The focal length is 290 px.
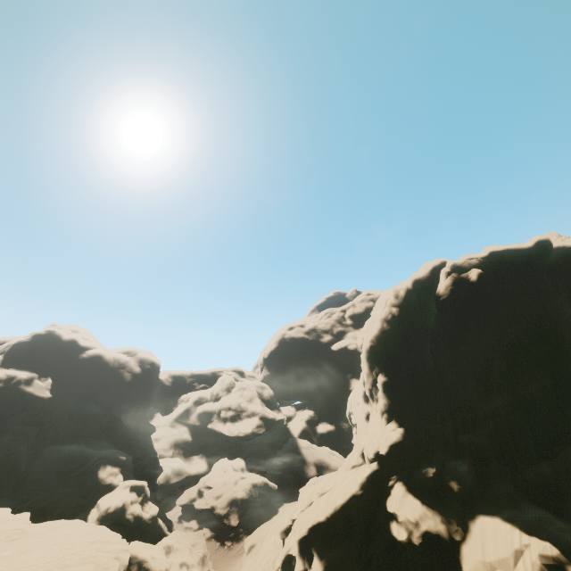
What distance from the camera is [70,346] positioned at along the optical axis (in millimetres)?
68750

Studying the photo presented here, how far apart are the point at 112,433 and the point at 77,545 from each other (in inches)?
1347

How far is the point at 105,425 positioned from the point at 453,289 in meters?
71.2

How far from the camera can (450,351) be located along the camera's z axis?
3041cm

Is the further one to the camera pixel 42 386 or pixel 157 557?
pixel 42 386

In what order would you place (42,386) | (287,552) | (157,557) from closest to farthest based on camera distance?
(287,552) → (157,557) → (42,386)

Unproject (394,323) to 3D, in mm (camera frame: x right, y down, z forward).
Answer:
(13291, 4611, 34719)

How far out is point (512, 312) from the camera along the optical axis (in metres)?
29.1

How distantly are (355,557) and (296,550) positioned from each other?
29.2 feet

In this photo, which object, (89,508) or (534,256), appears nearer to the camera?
(534,256)

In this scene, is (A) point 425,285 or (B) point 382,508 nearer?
(B) point 382,508

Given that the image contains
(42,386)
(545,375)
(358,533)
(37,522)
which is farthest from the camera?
(42,386)

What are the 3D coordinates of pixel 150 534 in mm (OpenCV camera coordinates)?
(-20816, 38404, 43969)

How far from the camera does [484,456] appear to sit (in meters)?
28.2

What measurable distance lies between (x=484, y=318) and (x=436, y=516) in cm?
1846

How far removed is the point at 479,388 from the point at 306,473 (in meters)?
54.7

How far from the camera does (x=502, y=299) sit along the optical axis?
29.3 meters

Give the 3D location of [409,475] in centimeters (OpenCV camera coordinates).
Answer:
(1239, 1887, 2842)

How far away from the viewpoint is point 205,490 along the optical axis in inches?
2317

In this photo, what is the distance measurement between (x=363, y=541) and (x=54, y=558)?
102 feet

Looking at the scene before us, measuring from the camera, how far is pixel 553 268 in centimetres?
3303

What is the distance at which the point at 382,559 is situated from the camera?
24875 millimetres

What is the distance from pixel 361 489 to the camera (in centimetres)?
2841
